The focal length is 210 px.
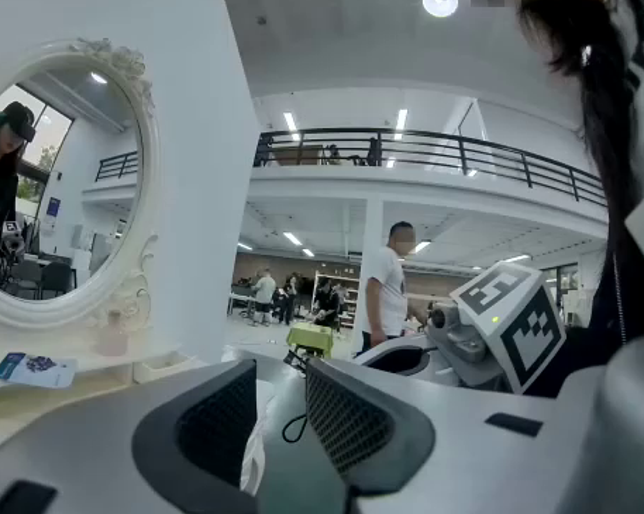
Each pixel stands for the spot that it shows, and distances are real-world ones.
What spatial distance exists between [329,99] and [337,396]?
18.566ft

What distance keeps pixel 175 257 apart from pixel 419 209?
3324 mm

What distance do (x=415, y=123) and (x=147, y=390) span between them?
6039 millimetres

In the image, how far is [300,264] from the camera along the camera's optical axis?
616.0cm

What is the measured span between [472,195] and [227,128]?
3434 mm

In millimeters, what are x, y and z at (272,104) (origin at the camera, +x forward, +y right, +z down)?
(4568, -1125, -3866)

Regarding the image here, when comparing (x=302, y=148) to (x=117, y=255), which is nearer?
(x=117, y=255)

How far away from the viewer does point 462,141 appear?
129.25 inches

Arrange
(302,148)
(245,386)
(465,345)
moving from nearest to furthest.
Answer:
1. (245,386)
2. (465,345)
3. (302,148)

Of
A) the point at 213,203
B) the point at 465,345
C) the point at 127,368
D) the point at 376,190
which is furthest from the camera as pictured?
the point at 376,190

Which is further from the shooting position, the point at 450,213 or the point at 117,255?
the point at 450,213

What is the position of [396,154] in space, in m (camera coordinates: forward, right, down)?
(3.460, 1.334, -1.765)

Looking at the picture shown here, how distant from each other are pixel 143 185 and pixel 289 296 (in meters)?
5.54

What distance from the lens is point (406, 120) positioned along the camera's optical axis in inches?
178.22

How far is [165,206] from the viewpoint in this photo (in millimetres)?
549

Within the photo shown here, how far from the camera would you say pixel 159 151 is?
1.562 feet

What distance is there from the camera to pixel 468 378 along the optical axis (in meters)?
0.13

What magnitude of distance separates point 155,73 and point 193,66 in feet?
0.72

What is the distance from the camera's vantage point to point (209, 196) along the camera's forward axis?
796 mm

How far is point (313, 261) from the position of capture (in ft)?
20.27

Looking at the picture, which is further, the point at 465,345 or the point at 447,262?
the point at 447,262

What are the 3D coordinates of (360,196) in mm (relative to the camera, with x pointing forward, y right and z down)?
(2926, 542, -842)

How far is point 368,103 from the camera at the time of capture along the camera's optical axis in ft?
13.96
